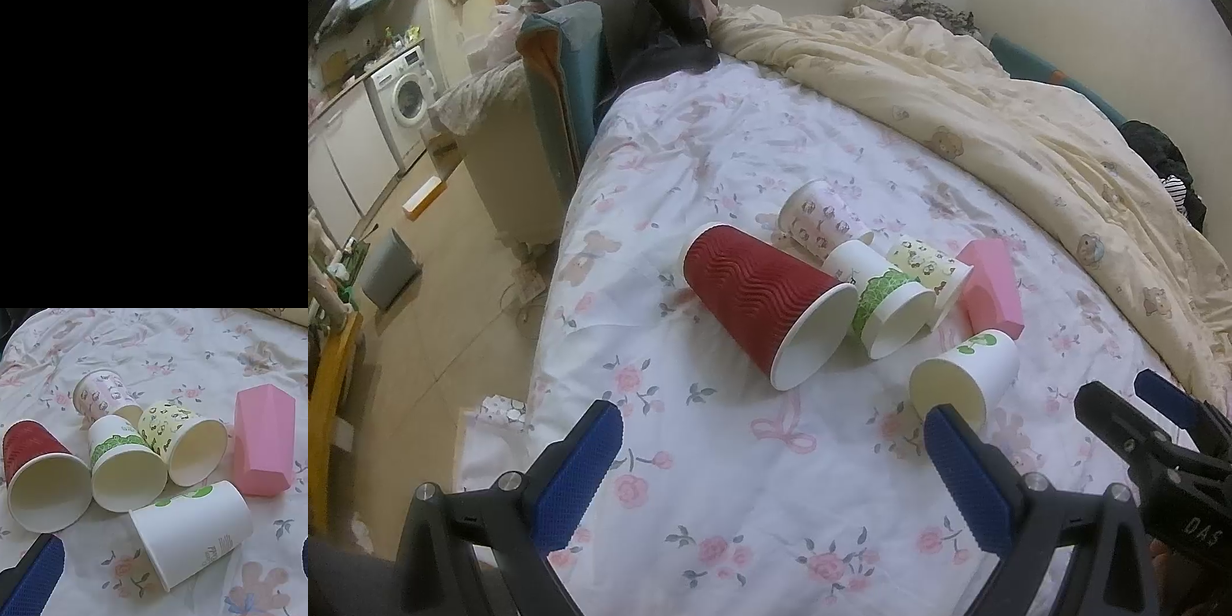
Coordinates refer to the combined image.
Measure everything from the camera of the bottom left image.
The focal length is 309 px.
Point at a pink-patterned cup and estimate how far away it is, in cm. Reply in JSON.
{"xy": [103, 395], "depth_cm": 33.1}
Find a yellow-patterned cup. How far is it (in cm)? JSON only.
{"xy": [186, 443], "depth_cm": 27.2}
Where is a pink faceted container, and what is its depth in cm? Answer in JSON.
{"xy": [263, 440], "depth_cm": 26.8}
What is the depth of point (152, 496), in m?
0.30
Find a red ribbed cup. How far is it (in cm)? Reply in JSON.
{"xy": [40, 473], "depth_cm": 25.7}
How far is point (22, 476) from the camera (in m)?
0.24
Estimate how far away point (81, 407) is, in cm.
35.1
